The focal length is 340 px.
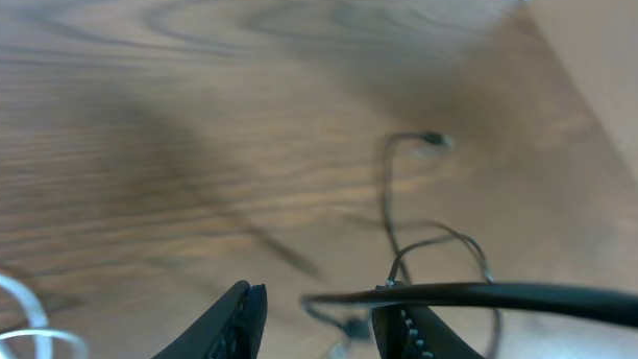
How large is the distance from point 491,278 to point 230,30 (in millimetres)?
420

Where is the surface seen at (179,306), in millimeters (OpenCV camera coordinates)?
(-106, 97, 257)

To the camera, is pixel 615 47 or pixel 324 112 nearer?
pixel 324 112

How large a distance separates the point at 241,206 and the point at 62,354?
0.524 feet

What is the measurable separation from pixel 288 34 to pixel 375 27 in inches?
6.01

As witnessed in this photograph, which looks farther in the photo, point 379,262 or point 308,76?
point 308,76

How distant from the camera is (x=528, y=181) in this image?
513 mm

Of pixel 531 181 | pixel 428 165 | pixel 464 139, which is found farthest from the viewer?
pixel 531 181

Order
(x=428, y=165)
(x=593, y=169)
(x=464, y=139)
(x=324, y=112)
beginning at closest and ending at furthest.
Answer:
(x=324, y=112) < (x=428, y=165) < (x=464, y=139) < (x=593, y=169)

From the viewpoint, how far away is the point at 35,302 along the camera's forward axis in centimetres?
22.3

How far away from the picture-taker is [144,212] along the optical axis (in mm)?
272

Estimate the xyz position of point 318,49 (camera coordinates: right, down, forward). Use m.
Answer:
(-0.001, -0.164, 0.429)

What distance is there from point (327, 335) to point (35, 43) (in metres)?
0.355

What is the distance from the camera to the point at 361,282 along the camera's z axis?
33.0 cm

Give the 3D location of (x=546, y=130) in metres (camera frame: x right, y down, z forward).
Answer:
(0.404, -0.086, 0.594)

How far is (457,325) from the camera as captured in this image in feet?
1.172

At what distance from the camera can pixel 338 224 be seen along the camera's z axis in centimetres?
34.3

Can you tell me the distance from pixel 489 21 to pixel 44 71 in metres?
0.719

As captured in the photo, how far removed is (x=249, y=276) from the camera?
0.288 meters

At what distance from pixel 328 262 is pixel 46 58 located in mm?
304

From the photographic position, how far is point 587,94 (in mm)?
699

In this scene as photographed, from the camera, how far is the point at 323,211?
343mm

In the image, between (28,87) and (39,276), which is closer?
(39,276)
